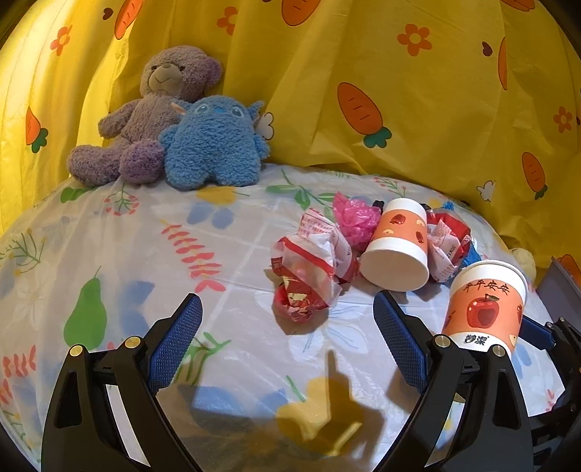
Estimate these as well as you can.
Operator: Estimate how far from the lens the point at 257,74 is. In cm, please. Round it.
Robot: Its depth is about 38 cm.
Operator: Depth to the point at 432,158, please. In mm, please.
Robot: 411 mm from the camera.
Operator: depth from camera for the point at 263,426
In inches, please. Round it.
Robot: Roughly 4 in from the viewpoint.
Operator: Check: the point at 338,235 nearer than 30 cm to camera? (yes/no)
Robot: yes
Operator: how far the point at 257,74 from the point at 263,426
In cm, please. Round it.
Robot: About 53 cm, straight-line.
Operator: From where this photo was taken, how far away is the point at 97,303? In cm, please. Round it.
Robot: The depth is 15 cm.
